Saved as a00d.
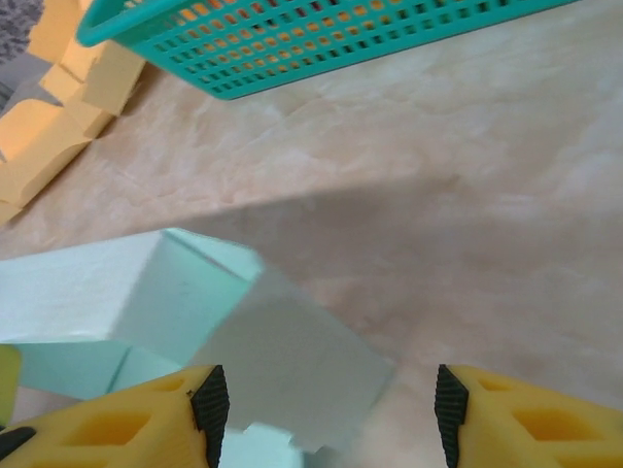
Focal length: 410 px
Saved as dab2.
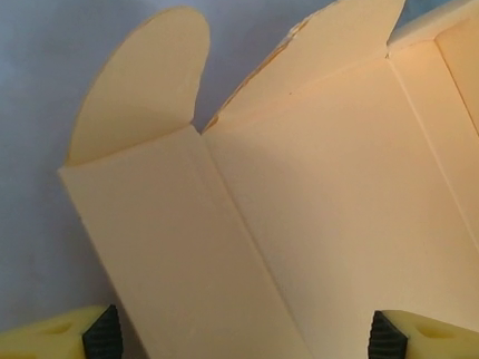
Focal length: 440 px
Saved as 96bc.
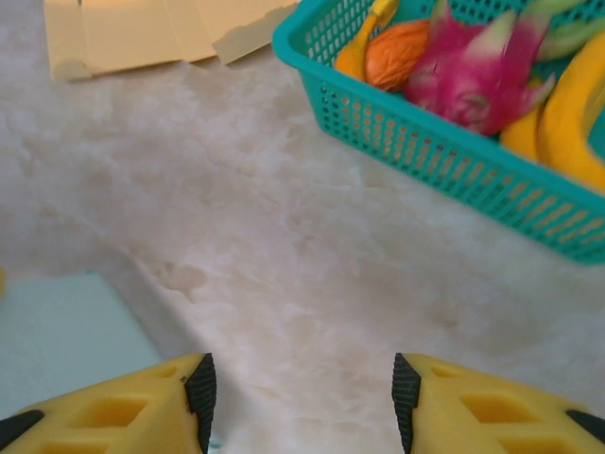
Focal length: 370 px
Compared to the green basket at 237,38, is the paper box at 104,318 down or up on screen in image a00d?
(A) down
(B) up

A

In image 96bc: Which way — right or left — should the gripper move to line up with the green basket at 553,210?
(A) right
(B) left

A

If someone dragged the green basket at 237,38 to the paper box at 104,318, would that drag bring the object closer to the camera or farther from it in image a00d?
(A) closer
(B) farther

A

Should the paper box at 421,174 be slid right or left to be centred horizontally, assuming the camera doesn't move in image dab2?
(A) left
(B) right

A

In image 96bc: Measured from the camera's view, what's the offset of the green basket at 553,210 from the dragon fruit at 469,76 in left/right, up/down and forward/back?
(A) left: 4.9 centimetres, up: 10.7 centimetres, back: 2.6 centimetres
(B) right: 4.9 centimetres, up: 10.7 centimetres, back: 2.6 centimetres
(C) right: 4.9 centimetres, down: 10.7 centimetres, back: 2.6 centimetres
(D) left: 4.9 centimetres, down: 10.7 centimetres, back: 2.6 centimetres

C

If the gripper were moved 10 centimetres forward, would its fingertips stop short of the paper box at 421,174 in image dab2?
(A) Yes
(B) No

B

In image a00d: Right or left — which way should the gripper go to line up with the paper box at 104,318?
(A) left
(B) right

A

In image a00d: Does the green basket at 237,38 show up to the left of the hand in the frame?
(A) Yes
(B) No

A

